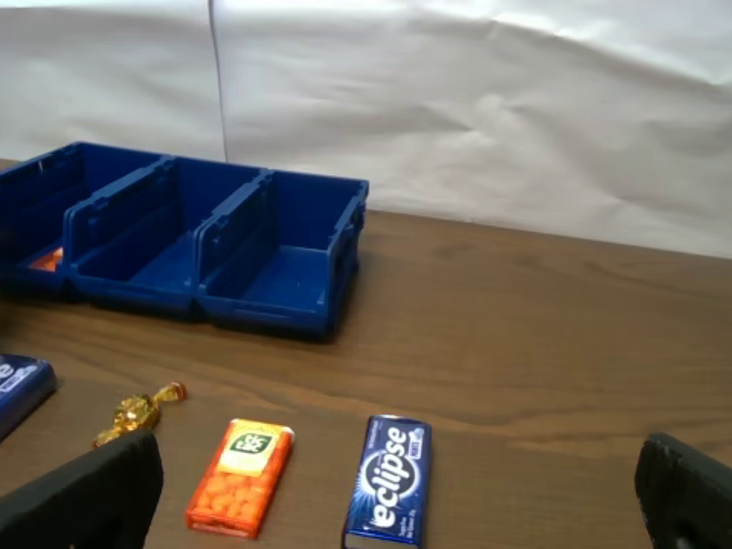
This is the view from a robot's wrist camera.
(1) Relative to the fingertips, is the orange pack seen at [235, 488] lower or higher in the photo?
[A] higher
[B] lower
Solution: B
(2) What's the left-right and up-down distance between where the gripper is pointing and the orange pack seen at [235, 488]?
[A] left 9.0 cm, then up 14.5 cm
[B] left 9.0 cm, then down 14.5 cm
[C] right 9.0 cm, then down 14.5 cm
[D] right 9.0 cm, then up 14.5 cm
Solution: B
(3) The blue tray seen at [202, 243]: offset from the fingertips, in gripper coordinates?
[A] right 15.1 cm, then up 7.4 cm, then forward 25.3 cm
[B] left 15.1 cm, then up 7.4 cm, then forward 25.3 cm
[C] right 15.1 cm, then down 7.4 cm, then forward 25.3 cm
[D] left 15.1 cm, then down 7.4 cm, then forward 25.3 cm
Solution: D
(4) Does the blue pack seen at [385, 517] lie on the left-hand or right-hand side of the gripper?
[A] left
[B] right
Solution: A
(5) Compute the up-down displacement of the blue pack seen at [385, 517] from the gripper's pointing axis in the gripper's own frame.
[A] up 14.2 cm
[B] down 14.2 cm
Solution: B
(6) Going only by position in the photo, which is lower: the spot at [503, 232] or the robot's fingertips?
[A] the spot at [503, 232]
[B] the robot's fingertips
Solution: B
